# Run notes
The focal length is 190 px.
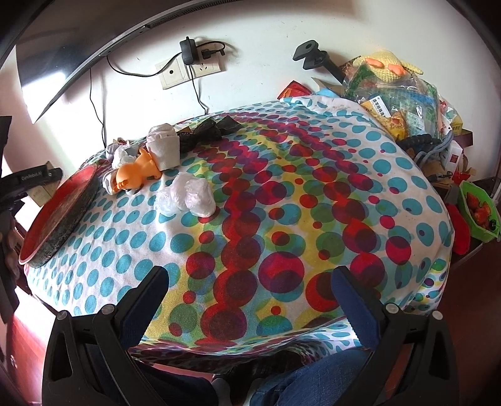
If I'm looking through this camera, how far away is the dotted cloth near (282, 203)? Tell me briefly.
I'd say 7.4 inches.
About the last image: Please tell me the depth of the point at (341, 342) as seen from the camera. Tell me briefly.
It's 7.7 inches away.
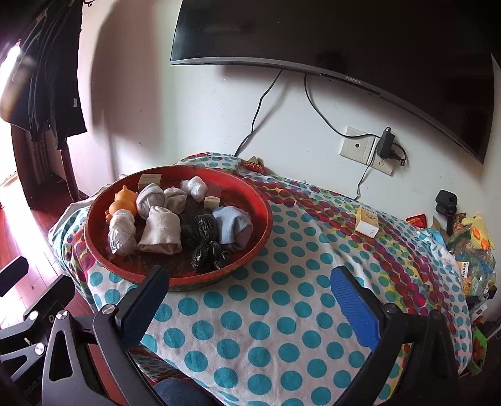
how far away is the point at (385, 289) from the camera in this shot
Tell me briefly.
10.1 inches.
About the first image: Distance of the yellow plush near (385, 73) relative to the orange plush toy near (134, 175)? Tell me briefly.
That's roughly 21.8 inches.
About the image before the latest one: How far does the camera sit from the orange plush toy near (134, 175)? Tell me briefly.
Maybe 10.0 inches.
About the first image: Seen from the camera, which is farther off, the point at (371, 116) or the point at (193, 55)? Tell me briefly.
The farther one is the point at (193, 55).
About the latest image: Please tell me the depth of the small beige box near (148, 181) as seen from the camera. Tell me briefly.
13.4 inches from the camera.
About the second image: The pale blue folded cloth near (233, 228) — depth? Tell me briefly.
Its depth is about 10.8 inches.
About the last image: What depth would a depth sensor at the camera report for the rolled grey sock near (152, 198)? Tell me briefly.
11.3 inches or so.
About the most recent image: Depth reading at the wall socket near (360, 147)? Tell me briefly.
Roughly 17.3 inches.
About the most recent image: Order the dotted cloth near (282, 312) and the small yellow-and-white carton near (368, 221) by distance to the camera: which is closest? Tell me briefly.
Pretty sure it's the dotted cloth.
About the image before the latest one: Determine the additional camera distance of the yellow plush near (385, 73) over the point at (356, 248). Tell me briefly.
5.3 inches behind.
